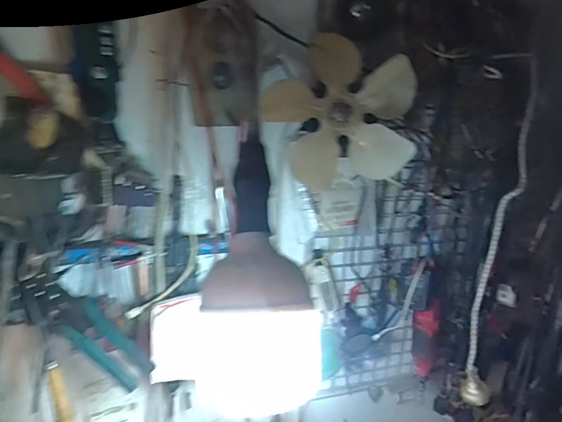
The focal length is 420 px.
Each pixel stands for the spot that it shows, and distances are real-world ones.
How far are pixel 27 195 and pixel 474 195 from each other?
70.2 cm

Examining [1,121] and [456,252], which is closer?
[1,121]

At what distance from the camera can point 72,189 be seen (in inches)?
20.64

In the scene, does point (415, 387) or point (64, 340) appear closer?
point (64, 340)

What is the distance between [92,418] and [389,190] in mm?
590

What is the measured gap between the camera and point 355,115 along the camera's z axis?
0.517 meters

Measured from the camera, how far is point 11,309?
516 mm

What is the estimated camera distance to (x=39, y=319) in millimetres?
530

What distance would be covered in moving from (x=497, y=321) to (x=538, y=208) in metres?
0.220

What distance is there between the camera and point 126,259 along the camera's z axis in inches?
22.65

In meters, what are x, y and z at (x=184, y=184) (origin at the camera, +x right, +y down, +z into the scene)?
(-0.134, -0.037, 0.588)

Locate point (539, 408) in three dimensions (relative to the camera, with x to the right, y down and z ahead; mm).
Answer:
(439, 336, 717)

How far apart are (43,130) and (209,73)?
0.670 feet

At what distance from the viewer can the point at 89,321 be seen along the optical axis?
54.4cm

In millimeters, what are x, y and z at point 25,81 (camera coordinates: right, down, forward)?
(-290, -147, 479)

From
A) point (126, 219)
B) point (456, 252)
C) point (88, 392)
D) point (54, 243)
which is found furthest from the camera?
point (456, 252)

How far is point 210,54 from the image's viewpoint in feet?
1.646

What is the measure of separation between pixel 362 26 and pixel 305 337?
1.764 ft

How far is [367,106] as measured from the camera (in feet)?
1.714

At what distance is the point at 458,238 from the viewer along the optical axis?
0.779 m

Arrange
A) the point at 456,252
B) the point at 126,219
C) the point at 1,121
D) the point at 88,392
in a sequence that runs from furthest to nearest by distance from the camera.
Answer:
the point at 456,252, the point at 88,392, the point at 126,219, the point at 1,121

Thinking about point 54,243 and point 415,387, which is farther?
point 415,387

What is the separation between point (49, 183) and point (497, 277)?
685mm
